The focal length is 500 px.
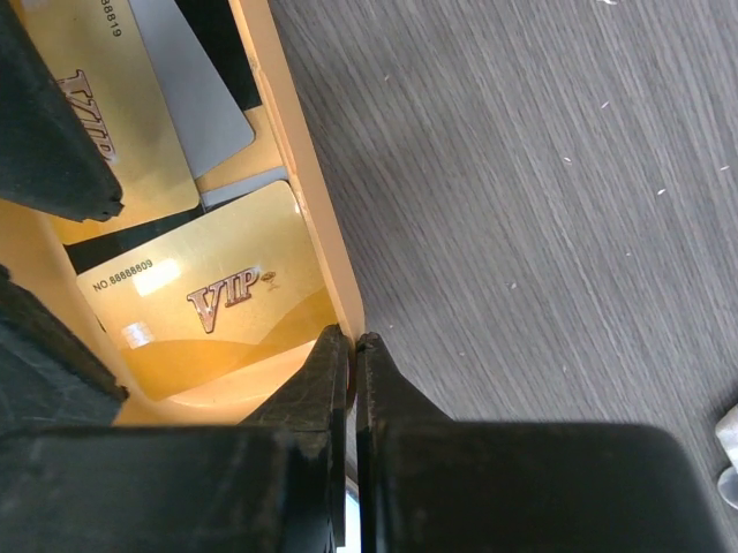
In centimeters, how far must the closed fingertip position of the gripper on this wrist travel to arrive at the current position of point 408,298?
5.9

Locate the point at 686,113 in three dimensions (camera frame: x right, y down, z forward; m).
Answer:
(0.125, -0.064, 0.196)

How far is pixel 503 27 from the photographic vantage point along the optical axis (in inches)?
7.30

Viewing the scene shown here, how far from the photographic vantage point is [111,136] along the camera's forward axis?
16.0cm

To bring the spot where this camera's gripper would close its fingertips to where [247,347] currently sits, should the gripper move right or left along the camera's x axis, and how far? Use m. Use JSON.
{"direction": "left", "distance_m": 0.038}

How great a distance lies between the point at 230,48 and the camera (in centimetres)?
15.6

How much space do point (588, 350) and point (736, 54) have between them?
0.423 ft

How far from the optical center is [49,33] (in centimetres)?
15.4

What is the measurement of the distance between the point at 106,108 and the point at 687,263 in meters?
0.228

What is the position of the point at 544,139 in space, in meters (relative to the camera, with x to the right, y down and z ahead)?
(0.068, -0.053, 0.195)

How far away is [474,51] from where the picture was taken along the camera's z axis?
18.6cm

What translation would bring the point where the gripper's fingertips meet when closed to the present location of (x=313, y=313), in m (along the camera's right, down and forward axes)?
(-0.015, -0.007, 0.020)

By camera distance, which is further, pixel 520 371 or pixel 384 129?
pixel 520 371

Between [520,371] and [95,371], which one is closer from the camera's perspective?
[95,371]

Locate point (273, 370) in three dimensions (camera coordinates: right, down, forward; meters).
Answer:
(-0.034, 0.033, 0.175)

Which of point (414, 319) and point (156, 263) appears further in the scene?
point (414, 319)

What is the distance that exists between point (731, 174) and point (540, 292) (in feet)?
0.297

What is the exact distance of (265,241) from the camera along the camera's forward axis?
0.541 feet

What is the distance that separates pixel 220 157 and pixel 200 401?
8.7cm

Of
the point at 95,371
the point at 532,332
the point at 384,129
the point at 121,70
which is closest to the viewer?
the point at 95,371

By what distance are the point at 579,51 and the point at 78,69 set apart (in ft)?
0.575

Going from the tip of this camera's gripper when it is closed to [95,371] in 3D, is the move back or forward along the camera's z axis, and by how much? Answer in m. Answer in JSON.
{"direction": "back", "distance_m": 0.062}

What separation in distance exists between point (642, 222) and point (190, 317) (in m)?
0.181

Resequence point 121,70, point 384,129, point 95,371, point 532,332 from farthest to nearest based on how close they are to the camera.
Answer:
point 532,332 > point 384,129 > point 121,70 > point 95,371

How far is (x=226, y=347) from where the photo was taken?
0.174m

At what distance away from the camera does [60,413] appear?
3.46 inches

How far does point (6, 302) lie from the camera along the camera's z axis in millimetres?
69
